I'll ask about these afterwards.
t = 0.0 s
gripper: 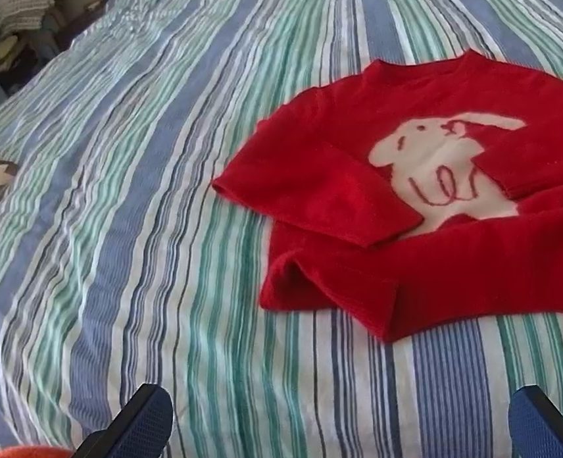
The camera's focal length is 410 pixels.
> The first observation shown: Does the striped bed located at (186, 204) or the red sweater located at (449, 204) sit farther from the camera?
The striped bed.
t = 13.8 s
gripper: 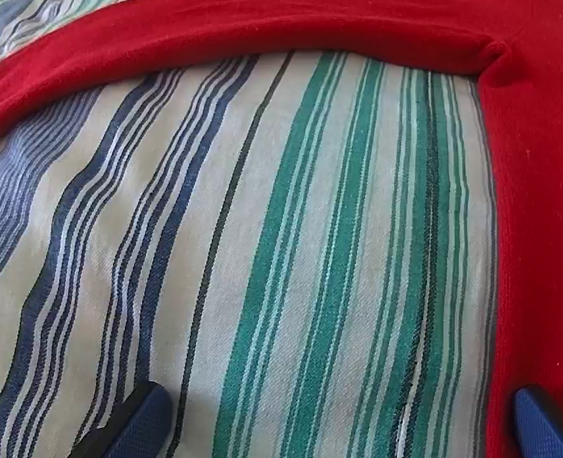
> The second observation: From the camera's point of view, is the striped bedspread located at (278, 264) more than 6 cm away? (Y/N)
Y.
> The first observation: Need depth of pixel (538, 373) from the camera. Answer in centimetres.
23.9 cm.
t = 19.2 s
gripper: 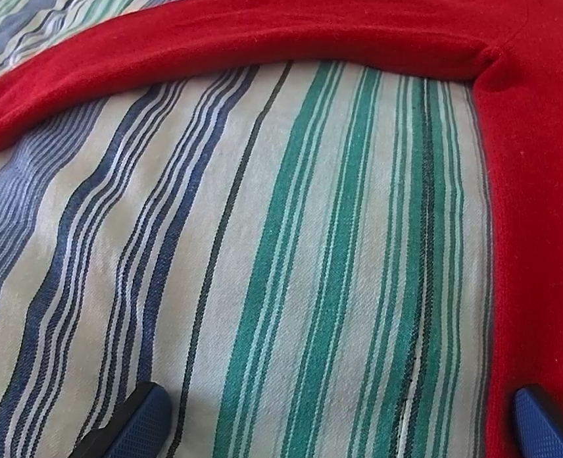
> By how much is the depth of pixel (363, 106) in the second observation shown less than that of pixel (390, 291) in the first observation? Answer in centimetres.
14.4 cm.
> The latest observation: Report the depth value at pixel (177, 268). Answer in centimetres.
11.7 cm.
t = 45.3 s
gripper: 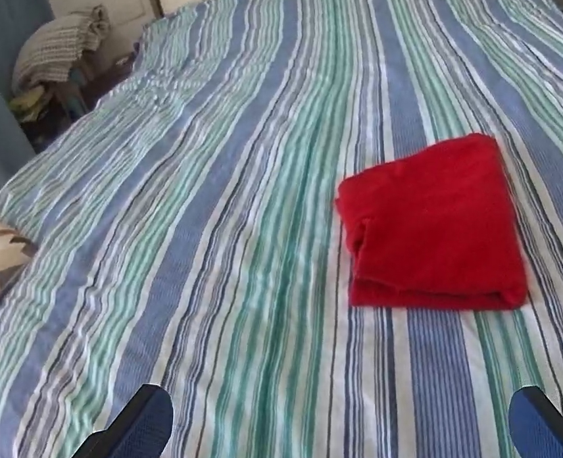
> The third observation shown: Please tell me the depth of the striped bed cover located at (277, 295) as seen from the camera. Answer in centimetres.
10.9 cm.
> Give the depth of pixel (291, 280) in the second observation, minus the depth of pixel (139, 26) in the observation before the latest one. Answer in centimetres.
-8.7 cm.
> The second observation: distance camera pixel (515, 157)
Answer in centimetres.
12.7 cm.
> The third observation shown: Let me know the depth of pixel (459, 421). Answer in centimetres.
8.4 cm.
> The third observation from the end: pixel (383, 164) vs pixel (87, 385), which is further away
Pixel (383, 164).
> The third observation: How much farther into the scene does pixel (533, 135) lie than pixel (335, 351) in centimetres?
4.0 cm.
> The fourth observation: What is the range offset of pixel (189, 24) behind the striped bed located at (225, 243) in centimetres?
103.2 cm.
